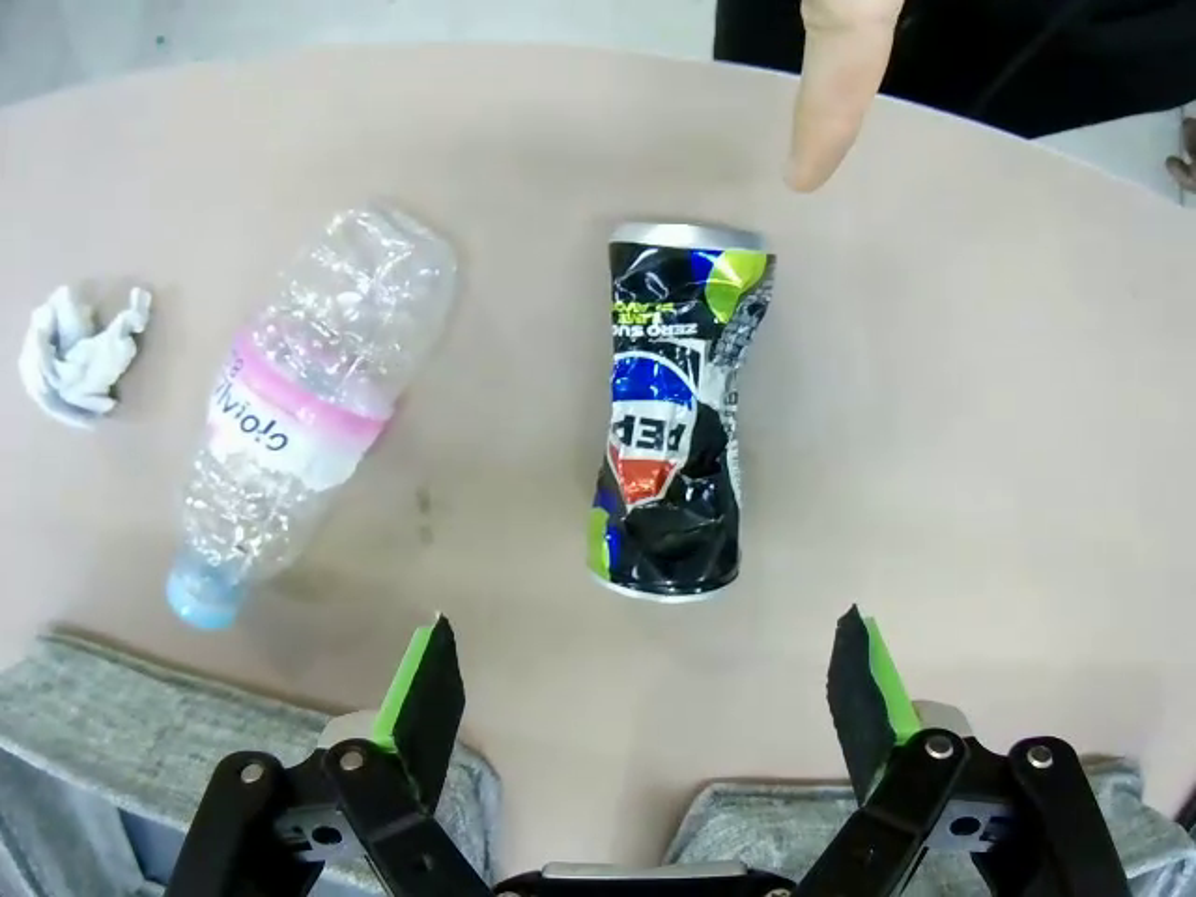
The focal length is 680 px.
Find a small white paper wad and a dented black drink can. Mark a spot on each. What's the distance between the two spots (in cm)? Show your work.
Small white paper wad: pixel (81, 348), depth ≈ 20.9 cm
Dented black drink can: pixel (673, 421), depth ≈ 19.4 cm
Offset across the image ≈ 23.1 cm
Depth offset = 20.9 - 19.4 = 1.5 cm
Straight-line distance = √(offset across the image² + depth offset²) = √(23.1² + 1.5²) = 23.1 cm
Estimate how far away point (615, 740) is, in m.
0.271
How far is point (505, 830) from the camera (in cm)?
28.8
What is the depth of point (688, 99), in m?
0.210
